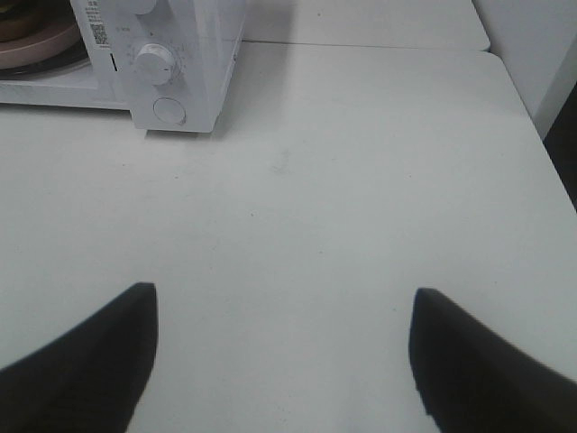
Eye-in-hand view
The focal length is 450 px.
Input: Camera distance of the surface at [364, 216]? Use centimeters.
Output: 46.6 centimeters
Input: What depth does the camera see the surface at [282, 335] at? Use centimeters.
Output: 37.8 centimeters
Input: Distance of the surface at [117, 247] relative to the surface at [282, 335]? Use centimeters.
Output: 18.3 centimeters
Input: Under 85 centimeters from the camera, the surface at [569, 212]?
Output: Yes
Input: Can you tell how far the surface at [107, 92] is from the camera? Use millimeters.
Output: 491 millimeters
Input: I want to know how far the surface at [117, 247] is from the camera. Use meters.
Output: 0.437 meters
